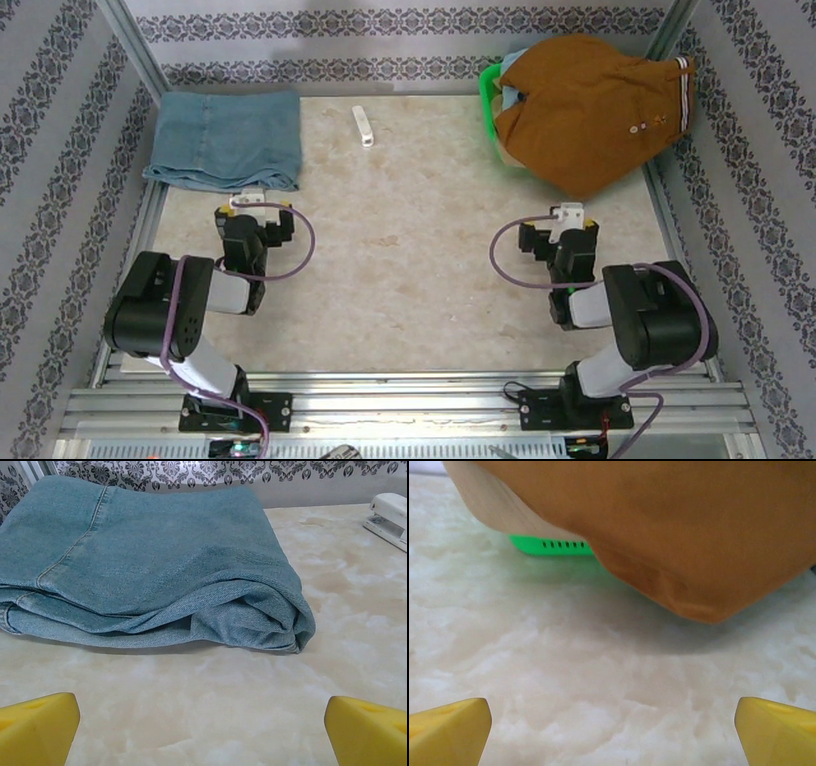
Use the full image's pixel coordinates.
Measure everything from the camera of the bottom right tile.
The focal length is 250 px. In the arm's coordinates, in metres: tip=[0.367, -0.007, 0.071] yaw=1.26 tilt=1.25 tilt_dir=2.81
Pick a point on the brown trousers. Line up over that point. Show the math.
Brown trousers: at (676, 524)
Spot straight below the gripper: (607, 759)
Offset right in the picture ≈ 0.031 m
Offset up in the picture ≈ 0.081 m
Picture right, in the arm's axes = (cos(yaw), sin(yaw)) = (cos(1.26), sin(1.26)) = (0.306, 0.952)
Picture up, in the arm's axes = (-sin(yaw), cos(yaw)) = (-0.952, 0.306)
Move = offset right · picture right + offset up · picture up = 0.031 · (0.306, 0.952) + 0.081 · (-0.952, 0.306) = (-0.068, 0.054) m
New position = tip + move = (0.367, -0.007) + (-0.068, 0.054) = (0.299, 0.047) m
Length of the move = √((-0.068)² + 0.054²) = 0.087 m
Lined up before moving (within 0.02 m)? 0.087 ≥ 0.02, so no
